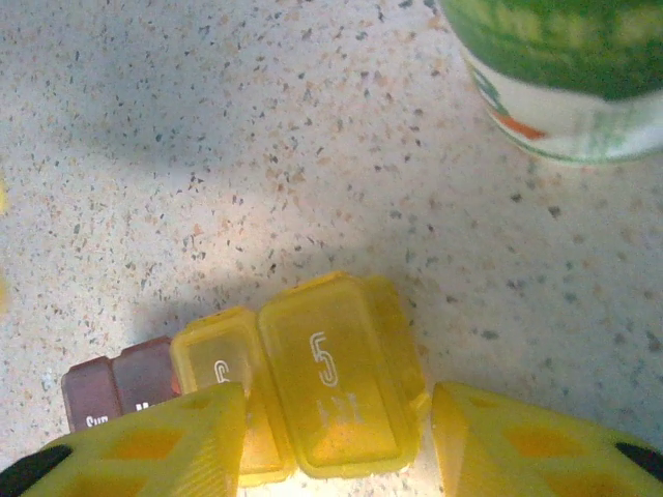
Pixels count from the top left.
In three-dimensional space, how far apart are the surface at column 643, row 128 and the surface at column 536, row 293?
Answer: Approximately 0.038 m.
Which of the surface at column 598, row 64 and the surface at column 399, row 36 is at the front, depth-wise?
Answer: the surface at column 598, row 64
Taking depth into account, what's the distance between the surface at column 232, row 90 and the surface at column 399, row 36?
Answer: It's about 0.061 m.
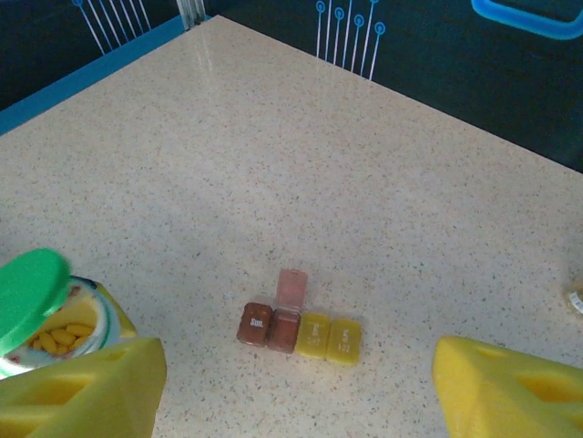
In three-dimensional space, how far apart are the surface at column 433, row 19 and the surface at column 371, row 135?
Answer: Approximately 0.168 m.
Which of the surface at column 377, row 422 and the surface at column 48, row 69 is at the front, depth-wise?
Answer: the surface at column 377, row 422
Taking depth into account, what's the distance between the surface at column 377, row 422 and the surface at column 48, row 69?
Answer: It's about 0.733 m.
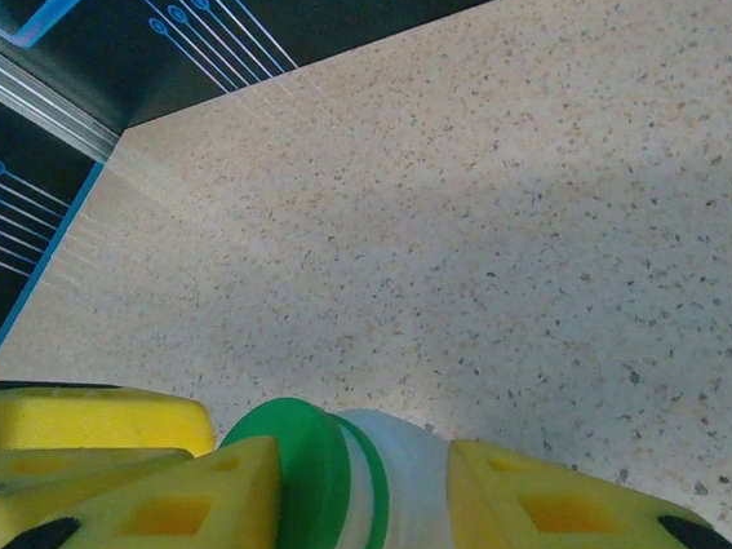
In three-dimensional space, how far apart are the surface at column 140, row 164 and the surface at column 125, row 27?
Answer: Approximately 0.152 m.
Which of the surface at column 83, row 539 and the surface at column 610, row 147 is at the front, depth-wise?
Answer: the surface at column 83, row 539
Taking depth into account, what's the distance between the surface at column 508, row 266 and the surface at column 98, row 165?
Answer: It's about 0.702 m.
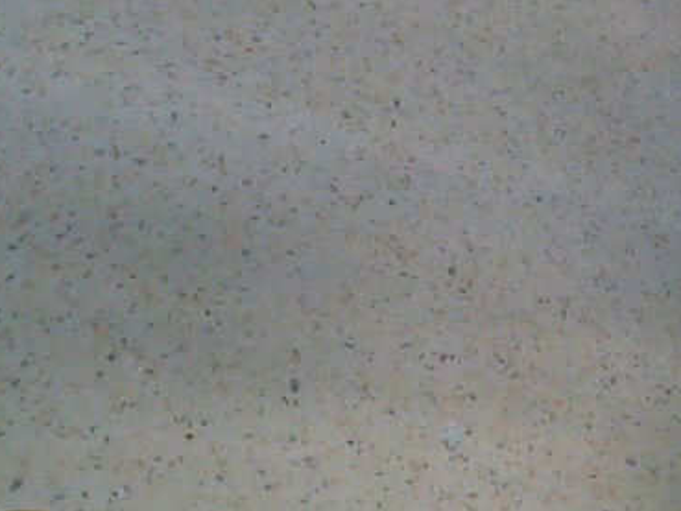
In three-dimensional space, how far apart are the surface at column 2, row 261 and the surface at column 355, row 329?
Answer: Approximately 0.127 m.
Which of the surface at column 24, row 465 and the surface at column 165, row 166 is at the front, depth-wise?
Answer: the surface at column 24, row 465
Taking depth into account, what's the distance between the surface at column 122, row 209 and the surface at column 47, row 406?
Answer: It's about 0.077 m.
